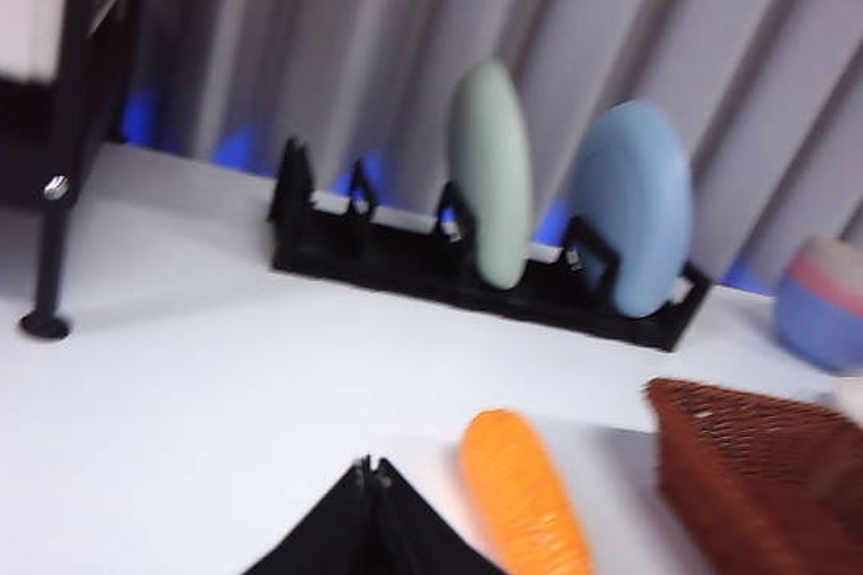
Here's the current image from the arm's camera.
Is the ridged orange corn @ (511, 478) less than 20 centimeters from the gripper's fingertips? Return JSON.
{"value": false}

